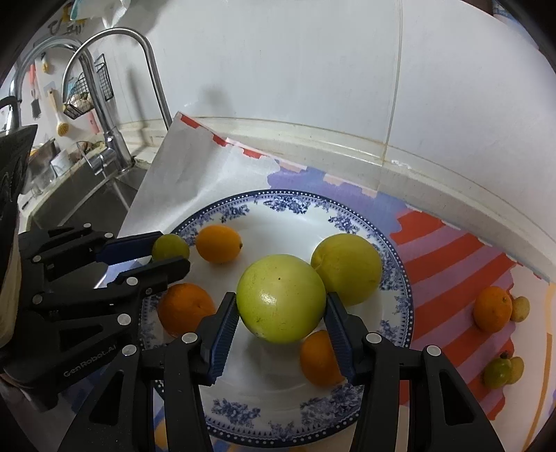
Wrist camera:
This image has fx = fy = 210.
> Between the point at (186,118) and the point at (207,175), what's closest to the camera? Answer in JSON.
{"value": "point at (186,118)"}
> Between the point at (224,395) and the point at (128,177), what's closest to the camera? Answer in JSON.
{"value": "point at (224,395)"}
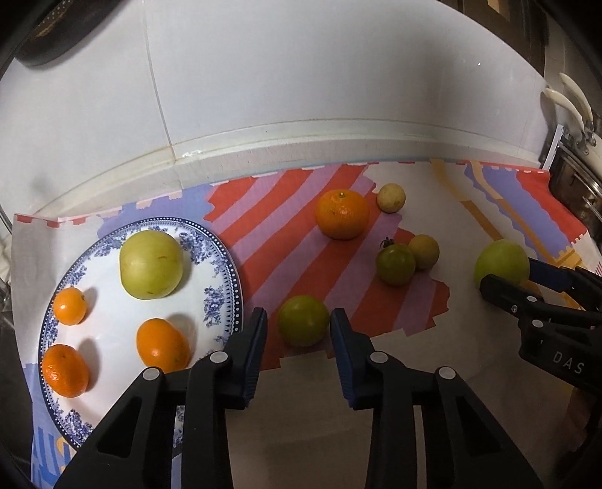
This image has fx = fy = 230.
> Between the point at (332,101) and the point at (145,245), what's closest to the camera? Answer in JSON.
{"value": "point at (145,245)"}
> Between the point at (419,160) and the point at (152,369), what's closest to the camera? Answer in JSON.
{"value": "point at (152,369)"}
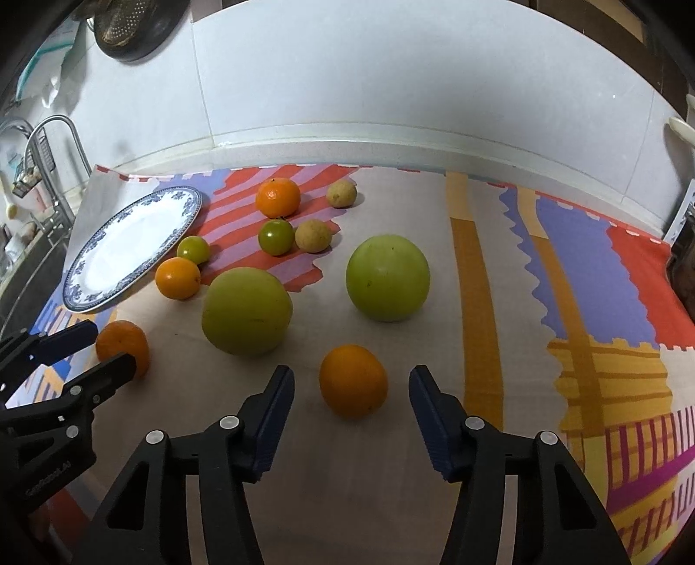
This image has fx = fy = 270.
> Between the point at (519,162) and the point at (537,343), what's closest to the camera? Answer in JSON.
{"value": "point at (537,343)"}
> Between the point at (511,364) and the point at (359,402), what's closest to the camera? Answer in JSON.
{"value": "point at (359,402)"}
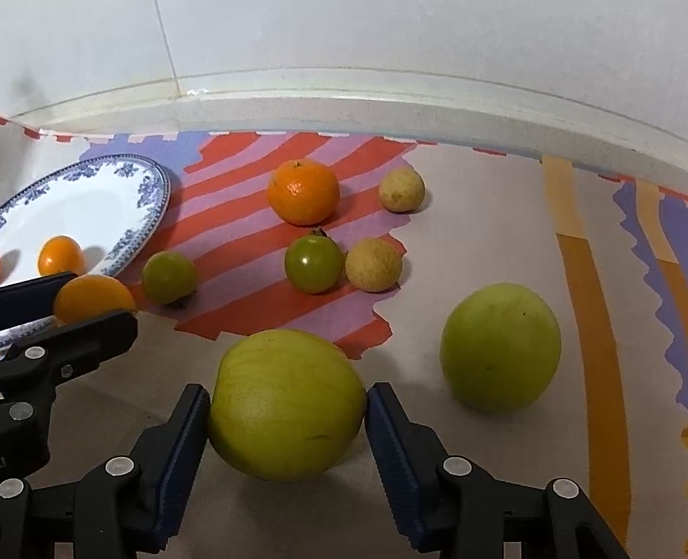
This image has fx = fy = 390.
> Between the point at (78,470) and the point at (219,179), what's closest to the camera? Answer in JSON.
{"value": "point at (78,470)"}
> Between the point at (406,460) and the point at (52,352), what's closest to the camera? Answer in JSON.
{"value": "point at (406,460)"}
